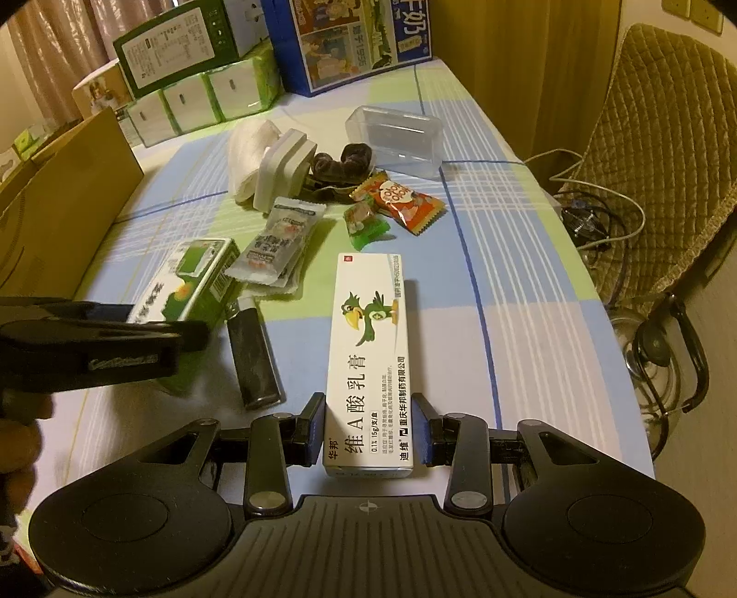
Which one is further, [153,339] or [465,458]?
[153,339]

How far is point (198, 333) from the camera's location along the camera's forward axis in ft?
0.627

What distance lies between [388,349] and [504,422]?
0.079 meters

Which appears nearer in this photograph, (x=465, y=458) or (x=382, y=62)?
(x=465, y=458)

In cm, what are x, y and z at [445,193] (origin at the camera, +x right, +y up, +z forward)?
(6.8, 11.0, 28.5)

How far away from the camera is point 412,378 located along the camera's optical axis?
0.631ft

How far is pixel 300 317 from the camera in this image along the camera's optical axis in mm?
226

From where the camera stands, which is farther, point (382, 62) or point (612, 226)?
point (612, 226)

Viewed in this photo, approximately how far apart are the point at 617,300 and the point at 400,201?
58.3cm

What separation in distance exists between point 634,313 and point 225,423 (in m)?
0.473

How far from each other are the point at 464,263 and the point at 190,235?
0.254 meters

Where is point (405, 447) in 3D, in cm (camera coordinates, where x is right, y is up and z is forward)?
(1.5, -5.1, 12.8)

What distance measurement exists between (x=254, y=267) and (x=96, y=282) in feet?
0.723

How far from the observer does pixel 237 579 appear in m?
0.037

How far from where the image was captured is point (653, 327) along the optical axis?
11.63 inches

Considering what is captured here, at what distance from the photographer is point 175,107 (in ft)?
1.378

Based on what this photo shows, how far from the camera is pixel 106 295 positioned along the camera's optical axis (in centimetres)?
27.1

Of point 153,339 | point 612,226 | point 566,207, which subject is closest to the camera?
point 153,339

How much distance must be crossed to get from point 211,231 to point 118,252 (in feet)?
0.432

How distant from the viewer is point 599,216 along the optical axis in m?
0.665

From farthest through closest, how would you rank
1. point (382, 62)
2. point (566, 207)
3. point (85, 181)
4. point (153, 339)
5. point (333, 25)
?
point (566, 207) > point (382, 62) > point (333, 25) > point (85, 181) > point (153, 339)

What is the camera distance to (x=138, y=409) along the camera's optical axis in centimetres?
19.7

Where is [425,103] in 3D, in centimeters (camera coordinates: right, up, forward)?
(7.8, 29.4, 40.1)
